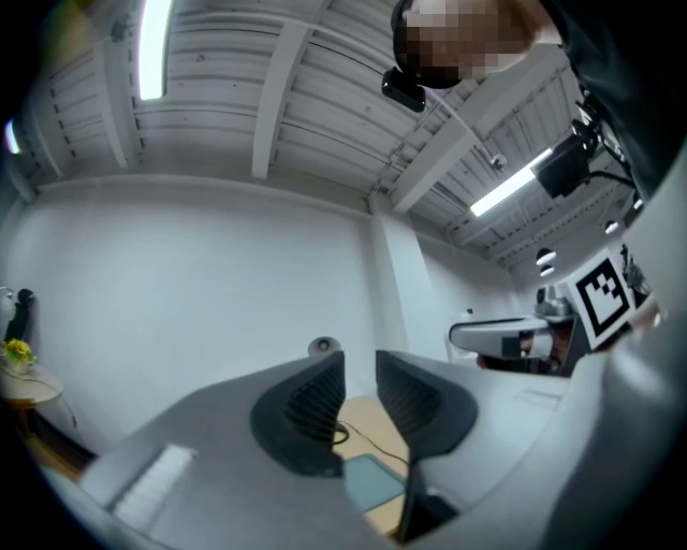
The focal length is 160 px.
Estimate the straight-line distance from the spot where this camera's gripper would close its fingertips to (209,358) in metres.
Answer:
1.237

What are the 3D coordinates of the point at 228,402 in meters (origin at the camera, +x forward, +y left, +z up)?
(0.043, 0.045, -0.049)

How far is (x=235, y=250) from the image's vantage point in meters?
1.110

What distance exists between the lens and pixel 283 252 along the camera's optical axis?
50.84 inches

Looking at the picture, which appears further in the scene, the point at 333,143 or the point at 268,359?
the point at 333,143

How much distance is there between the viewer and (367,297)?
1495 mm

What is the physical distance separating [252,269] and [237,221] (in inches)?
18.10

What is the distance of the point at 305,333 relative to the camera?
1.151m

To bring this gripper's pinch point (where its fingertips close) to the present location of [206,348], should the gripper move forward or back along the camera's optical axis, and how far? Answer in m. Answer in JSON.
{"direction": "forward", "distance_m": 0.696}

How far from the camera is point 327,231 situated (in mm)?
1572

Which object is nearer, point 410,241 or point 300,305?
point 300,305

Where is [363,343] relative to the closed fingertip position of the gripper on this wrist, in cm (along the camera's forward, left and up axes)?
(119.8, -13.3, -54.5)

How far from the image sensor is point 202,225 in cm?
103.0

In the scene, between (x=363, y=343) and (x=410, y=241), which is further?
(x=410, y=241)

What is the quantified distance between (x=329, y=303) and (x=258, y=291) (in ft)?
1.844

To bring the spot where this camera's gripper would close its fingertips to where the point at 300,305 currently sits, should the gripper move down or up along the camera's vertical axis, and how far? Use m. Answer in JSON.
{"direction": "down", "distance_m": 0.198}

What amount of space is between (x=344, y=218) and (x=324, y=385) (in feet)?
5.862

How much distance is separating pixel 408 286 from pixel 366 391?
987 mm

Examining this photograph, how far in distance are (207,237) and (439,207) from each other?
9.471 ft

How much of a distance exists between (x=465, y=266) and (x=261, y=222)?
3250 millimetres

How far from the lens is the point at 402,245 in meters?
1.661

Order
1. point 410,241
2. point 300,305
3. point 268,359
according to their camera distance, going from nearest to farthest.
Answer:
point 268,359, point 300,305, point 410,241

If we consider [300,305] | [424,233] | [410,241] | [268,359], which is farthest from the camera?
[424,233]

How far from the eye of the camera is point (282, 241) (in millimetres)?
1322

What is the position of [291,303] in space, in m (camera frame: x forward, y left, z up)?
(1.184, 0.422, -0.232)

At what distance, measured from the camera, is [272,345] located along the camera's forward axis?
101.7 cm

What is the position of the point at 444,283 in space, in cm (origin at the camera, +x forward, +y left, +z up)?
(211.8, -141.0, -14.4)
